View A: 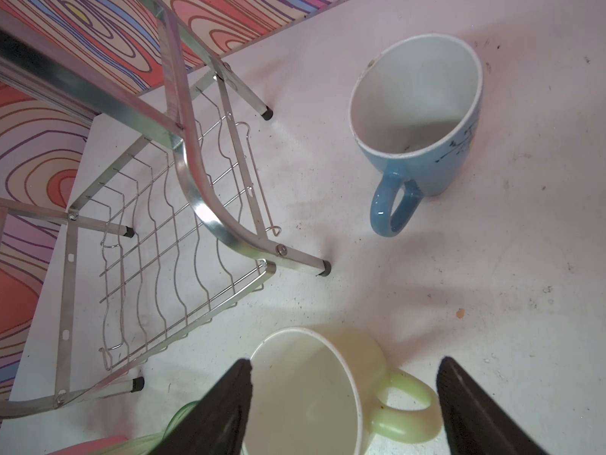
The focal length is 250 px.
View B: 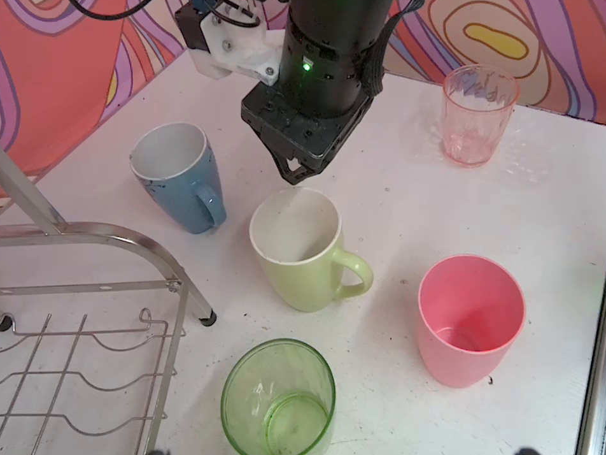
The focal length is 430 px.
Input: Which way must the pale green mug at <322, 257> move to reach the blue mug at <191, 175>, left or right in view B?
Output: Left.
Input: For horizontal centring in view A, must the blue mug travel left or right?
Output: Left.
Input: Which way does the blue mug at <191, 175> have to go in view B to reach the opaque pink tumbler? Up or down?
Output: Down.
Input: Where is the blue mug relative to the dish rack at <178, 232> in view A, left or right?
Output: Right.
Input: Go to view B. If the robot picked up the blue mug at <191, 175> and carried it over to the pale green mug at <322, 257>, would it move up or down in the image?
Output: Down.
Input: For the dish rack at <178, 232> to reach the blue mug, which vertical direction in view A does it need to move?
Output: Up.
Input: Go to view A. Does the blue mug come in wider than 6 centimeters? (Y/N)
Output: Y.
